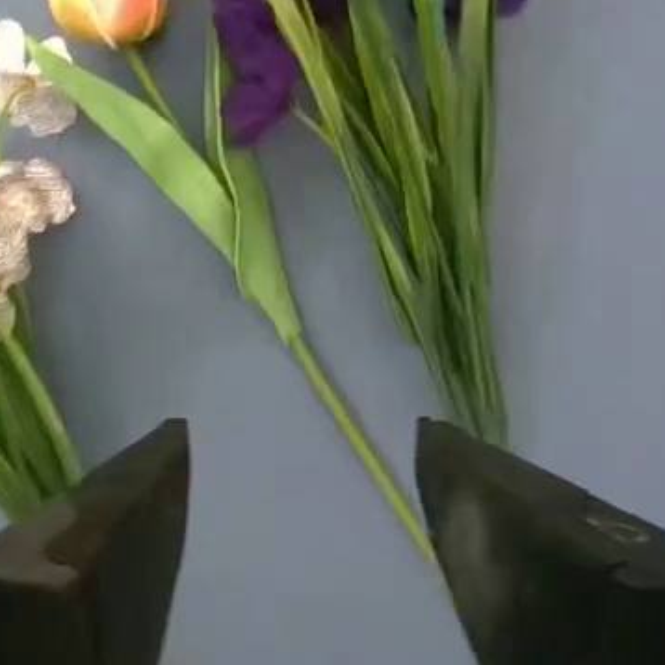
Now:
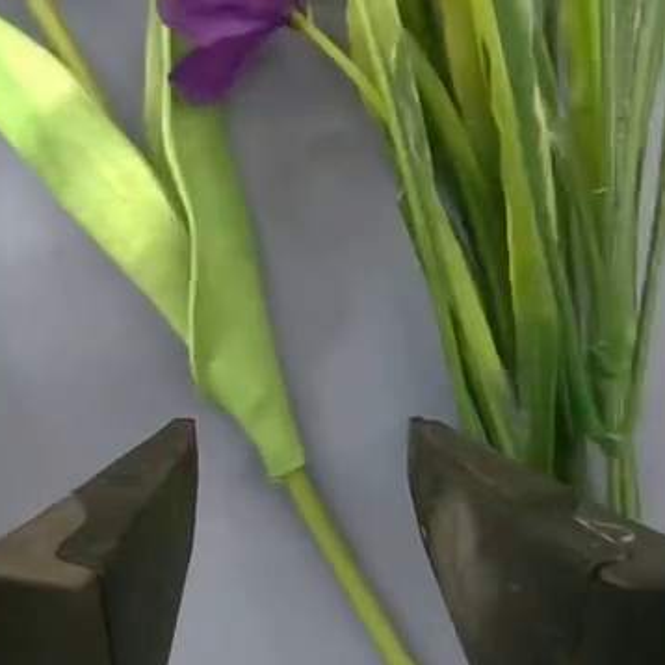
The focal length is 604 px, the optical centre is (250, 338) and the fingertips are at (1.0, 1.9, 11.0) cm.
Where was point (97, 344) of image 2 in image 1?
[182, 270]
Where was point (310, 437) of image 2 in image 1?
[303, 314]
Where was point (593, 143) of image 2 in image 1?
[446, 158]
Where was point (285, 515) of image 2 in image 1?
[290, 360]
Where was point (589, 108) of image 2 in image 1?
[443, 140]
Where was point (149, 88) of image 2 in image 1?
[208, 126]
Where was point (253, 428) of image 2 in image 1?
[271, 312]
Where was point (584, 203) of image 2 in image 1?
[447, 188]
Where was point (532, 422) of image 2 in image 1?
[427, 304]
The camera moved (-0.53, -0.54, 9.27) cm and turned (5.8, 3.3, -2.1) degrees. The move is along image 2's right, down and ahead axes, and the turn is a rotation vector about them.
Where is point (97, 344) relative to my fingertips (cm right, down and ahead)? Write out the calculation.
Same point in image 1: (182, 270)
Lens distortion: small
Corrected for the turn = (182, 270) rotated by (-5.8, -3.3, 2.1) degrees = (148, 328)
Parallax in x = 148 - 97 = 51 px
Pixels from centre = 148 - 250 = -102 px
Depth = (focal length * move right - pixels from centre * move ahead) / parallax = (604 * (-0.53) - (-102) * 9.27) / 51 = (-320.12 - (-945.54)) / 51 = 625.42 / 51 = 12.3 cm
Right of the camera = (x - centre x) * depth / focal length = (97 - 250) * 12.3 / 604 = -3.1 cm
Down from the camera = (y - centre y) * depth / focal length = (344 - 338) * 12.3 / 604 = 0.1 cm
Offset = (right, down, depth) - fingertips = (-3.1, 0.1, 12.3) - (1.0, 1.9, 11.0) = (-4.1, -1.8, 1.3) cm
Between the fingers? no
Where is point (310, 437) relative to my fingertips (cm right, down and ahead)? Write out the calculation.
Same point in image 1: (303, 314)
Lens distortion: small
Corrected for the turn = (303, 314) rotated by (-5.8, -3.3, 2.1) degrees = (268, 377)
Parallax in y = 377 - 437 = -60 px
Pixels from centre = 377 - 338 = 39 px
Depth = (focal length * move down - pixels from centre * move ahead) / parallax = (604 * (-0.54) - 39 * 9.27) / (-60) = (-326.16 - 361.53) / (-60) = -687.69 / (-60) = 11.5 cm
Right of the camera = (x - centre x) * depth / focal length = (310 - 250) * 11.5 / 604 = 1.1 cm
Down from the camera = (y - centre y) * depth / focal length = (437 - 338) * 11.5 / 604 = 1.9 cm
Offset = (right, down, depth) - fingertips = (1.1, 1.9, 11.5) - (1.0, 1.9, 11.0) = (0.1, 0.0, 0.5) cm
Between the fingers? maybe
